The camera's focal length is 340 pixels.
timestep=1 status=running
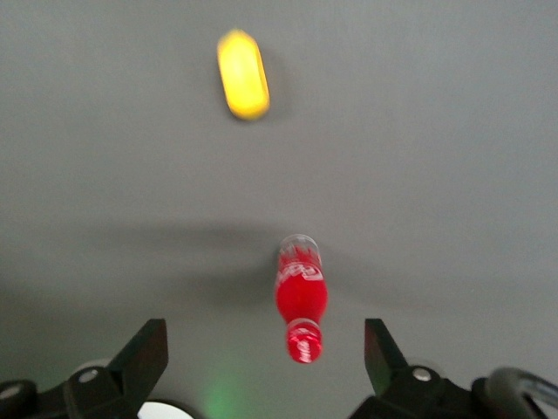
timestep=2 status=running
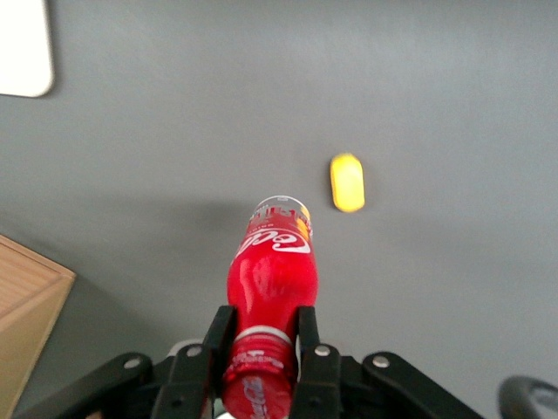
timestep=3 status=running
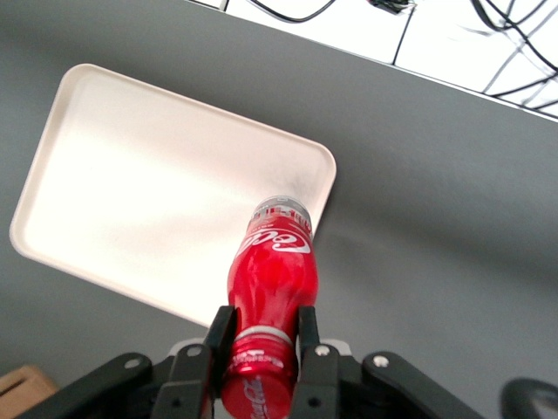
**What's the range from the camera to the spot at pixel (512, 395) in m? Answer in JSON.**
{"result_m": 0.412}

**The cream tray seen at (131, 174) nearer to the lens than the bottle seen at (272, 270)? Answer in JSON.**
{"result": false}

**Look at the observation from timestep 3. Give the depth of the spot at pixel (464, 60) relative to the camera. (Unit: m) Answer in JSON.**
{"result_m": 0.422}

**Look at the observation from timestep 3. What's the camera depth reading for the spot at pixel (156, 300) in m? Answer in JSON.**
{"result_m": 0.424}

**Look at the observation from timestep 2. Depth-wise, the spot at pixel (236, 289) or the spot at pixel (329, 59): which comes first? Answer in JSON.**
{"result": "spot at pixel (236, 289)"}

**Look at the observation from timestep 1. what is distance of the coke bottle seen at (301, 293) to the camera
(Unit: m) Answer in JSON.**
{"result_m": 0.278}

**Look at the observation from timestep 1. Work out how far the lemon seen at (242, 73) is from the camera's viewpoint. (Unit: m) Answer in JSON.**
{"result_m": 0.315}

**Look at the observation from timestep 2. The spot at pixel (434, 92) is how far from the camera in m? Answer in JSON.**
{"result_m": 0.461}

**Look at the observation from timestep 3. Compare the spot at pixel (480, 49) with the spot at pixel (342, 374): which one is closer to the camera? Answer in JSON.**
{"result": "spot at pixel (342, 374)"}

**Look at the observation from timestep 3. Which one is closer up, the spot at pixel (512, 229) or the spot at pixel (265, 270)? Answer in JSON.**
{"result": "spot at pixel (265, 270)"}

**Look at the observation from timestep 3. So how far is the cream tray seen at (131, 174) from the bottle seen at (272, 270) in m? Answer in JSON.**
{"result_m": 0.343}

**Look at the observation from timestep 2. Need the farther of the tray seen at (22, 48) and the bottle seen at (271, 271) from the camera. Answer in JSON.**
{"result": "tray"}

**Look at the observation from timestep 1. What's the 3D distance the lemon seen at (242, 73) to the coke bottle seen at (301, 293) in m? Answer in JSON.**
{"result_m": 0.207}

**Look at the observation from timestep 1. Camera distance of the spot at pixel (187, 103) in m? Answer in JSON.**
{"result_m": 0.372}

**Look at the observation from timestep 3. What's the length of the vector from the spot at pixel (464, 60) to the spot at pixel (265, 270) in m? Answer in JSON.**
{"result_m": 0.425}

